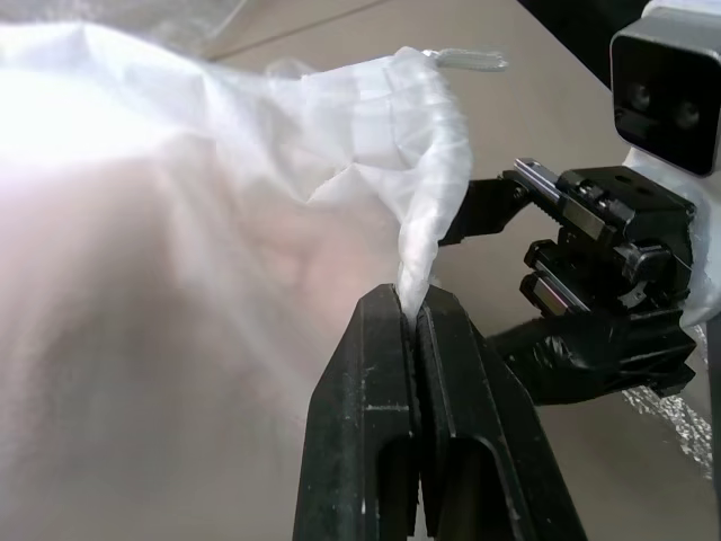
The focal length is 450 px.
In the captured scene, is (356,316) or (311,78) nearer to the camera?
(356,316)

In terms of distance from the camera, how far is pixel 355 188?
11.8 cm

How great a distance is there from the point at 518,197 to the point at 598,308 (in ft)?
0.17

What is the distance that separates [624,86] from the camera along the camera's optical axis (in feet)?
0.46

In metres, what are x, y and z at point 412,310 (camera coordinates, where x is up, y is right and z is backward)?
(-0.007, 0.009, -0.077)

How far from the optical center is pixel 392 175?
10.4 centimetres

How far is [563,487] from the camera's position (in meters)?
0.06

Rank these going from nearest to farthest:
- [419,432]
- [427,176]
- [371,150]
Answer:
[419,432] < [427,176] < [371,150]

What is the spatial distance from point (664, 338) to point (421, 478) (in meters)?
0.11

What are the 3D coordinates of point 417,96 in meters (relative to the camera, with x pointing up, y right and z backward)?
(0.045, 0.014, -0.113)

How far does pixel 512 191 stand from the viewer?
0.558 feet

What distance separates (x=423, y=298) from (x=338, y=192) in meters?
0.06

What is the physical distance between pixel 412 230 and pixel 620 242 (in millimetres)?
91

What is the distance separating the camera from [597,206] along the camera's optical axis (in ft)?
0.46

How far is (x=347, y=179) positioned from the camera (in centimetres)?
11.9

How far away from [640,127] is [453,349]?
0.12 meters

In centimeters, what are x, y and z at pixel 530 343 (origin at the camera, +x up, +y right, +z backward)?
(-2.0, 4.9, -12.8)

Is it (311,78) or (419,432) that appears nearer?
(419,432)

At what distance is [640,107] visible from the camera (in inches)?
5.53

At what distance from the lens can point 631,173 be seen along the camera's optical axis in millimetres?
154

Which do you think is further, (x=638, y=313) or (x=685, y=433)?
(x=685, y=433)

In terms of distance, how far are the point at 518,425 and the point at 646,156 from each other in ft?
0.46

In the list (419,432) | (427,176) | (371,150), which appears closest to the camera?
(419,432)
